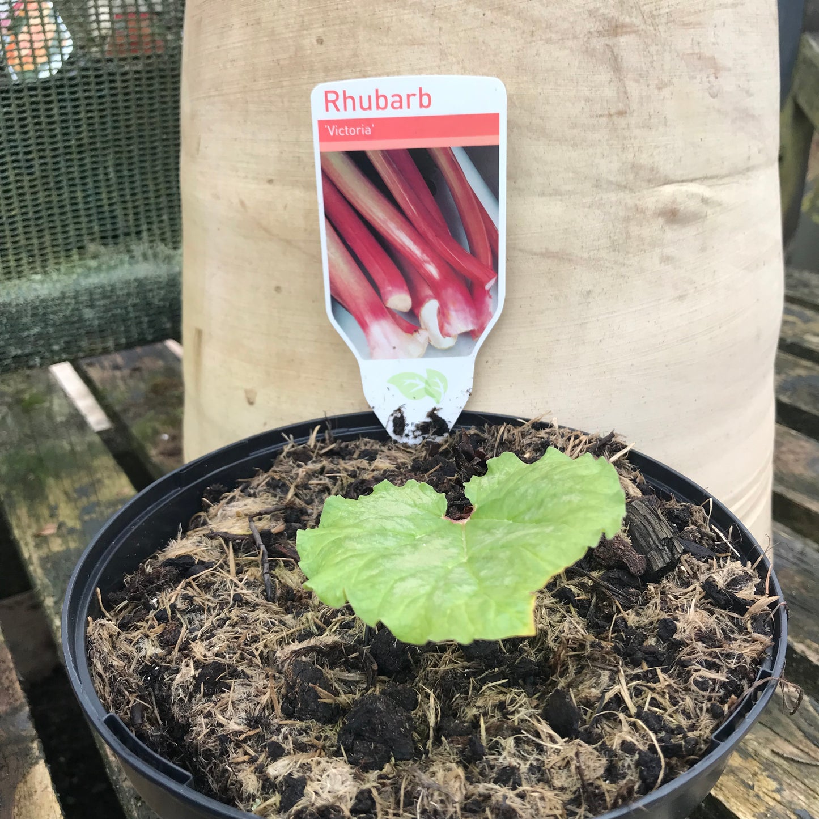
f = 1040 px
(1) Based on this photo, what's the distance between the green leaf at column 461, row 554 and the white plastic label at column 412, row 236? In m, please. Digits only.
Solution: 0.136
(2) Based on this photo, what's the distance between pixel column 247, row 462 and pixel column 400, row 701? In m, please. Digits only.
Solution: 0.125
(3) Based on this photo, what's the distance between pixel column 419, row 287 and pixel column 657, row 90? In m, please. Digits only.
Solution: 0.107
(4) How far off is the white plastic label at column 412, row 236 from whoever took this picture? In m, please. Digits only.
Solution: 0.373
